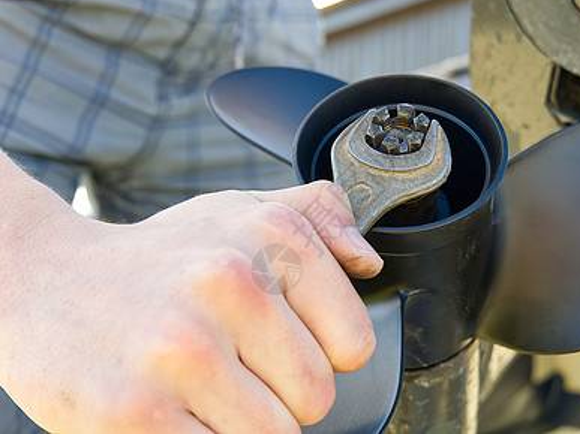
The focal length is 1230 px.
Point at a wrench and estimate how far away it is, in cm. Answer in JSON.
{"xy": [388, 160], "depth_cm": 55.9}
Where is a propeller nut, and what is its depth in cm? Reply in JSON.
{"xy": [397, 130], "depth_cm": 57.3}
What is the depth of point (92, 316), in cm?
51.5
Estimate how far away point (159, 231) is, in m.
0.54
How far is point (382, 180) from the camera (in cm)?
55.7
